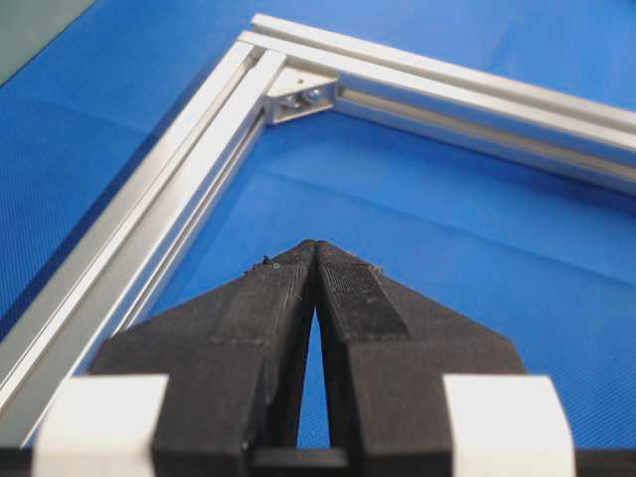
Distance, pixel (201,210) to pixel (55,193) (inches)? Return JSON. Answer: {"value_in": 2.8}
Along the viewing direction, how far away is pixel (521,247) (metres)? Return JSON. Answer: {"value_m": 0.289}
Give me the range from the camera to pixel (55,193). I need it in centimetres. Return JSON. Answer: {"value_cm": 28.9}
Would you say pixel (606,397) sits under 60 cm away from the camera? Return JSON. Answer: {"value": true}
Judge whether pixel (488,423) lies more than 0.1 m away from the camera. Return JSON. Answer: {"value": false}
